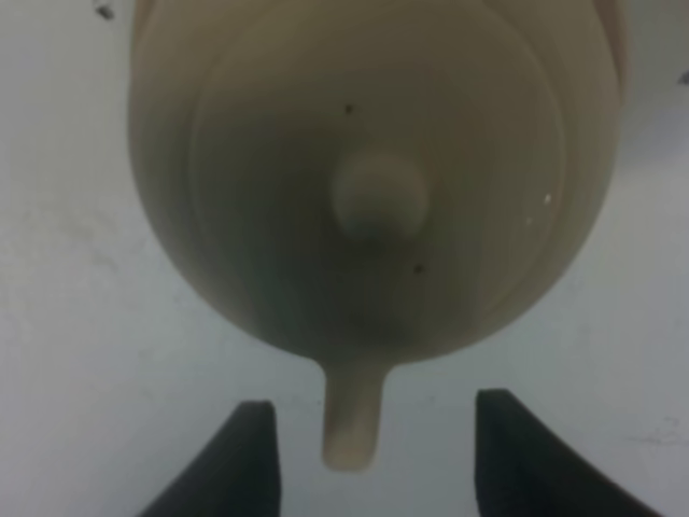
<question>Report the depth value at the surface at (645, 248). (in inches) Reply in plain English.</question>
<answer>Roughly 6.9in from the viewpoint.</answer>
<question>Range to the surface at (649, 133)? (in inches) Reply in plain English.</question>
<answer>6.4in from the camera.</answer>
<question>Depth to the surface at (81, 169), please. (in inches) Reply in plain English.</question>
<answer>I'd estimate 7.2in.</answer>
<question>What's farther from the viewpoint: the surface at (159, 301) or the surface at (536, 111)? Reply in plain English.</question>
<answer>The surface at (159, 301) lies farther out.</answer>
